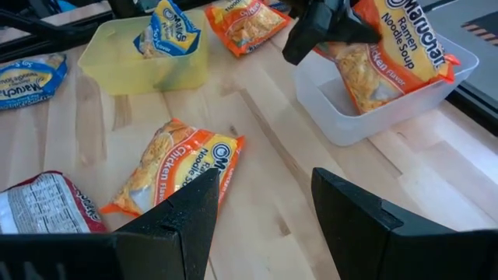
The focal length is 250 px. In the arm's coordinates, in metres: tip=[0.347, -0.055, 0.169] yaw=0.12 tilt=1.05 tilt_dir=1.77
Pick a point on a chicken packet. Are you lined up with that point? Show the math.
Chicken packet: pixel (390, 68)
Spot straight below the gripper: (284, 271)
Offset right in the image ~ 0.136 m
Offset up in the image ~ 0.185 m
Image right, in the arm's axes = (cos(yaw), sin(yaw)) = (cos(0.12), sin(0.12)) = (0.993, 0.120)
Image up, in the arm's axes = (-sin(yaw), cos(yaw)) = (-0.120, 0.993)
Move = offset right * image right + offset up * image up = 0.136 * (0.993, 0.120) + 0.185 * (-0.120, 0.993) = (0.113, 0.200) m
Goal = tip + move = (0.347, -0.055) + (0.113, 0.200) = (0.460, 0.145) m
Length of the move = sqrt(0.113**2 + 0.200**2) = 0.230 m
Lined up (within 0.02 m)? 0.230 >= 0.02, so no
